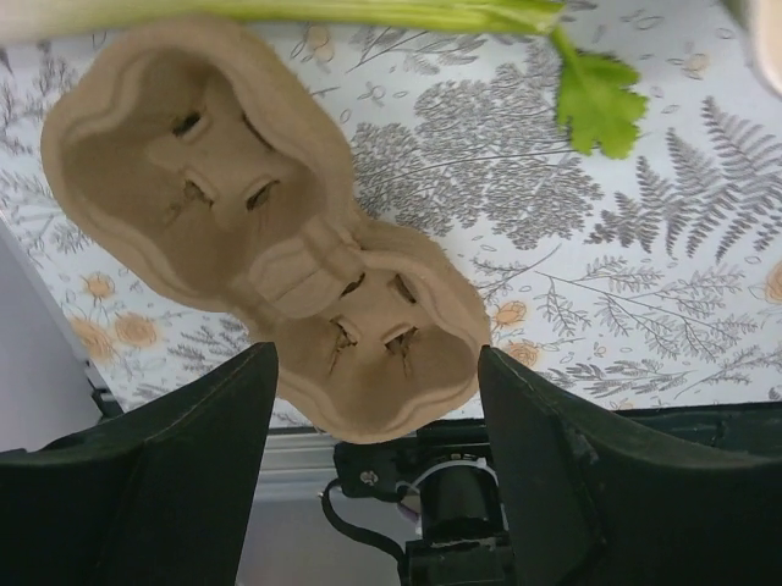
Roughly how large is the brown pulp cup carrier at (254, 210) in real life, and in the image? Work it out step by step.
Physical size ≈ 21.0 cm
Endpoints: (94, 63), (462, 403)
Apparent size = √((462 - 94)² + (403 - 63)²) = 501 px
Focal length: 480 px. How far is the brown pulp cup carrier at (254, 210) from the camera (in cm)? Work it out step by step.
Depth = focal length × physical size / apparent size = 480 × 21.0 / 501 = 20.1 cm
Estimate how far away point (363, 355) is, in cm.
27.9
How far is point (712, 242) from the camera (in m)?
0.274
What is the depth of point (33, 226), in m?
0.277
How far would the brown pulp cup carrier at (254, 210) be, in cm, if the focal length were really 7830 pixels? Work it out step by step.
Depth = focal length × physical size / apparent size = 7830 × 21.0 / 501 = 328.2 cm
